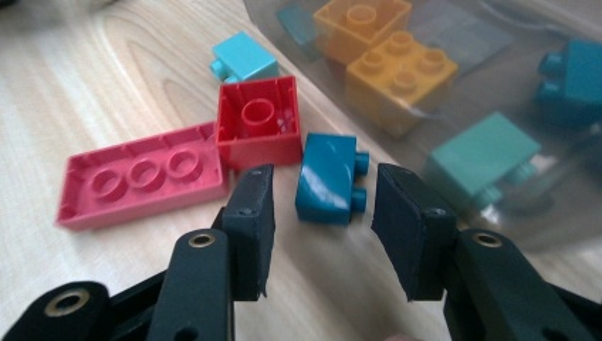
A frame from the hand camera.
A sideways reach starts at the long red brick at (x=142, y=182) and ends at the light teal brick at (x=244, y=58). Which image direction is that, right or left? right
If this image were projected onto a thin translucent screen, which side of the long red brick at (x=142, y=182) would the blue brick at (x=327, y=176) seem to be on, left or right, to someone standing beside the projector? right
